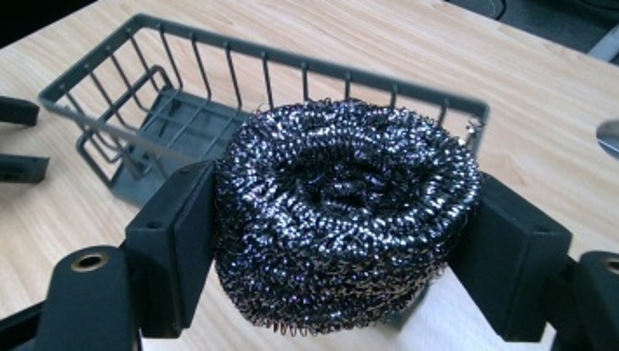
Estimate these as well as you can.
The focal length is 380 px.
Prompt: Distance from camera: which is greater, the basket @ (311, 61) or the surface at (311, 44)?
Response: the surface at (311, 44)

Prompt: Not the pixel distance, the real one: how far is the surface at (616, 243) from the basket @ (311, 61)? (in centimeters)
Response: 23.0 centimeters

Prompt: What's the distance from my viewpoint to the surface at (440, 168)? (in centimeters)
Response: 8.8 centimeters

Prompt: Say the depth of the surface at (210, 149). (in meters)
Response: 0.260 meters

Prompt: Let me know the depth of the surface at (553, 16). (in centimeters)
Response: 146.9 centimeters

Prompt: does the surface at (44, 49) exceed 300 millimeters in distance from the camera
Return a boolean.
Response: true

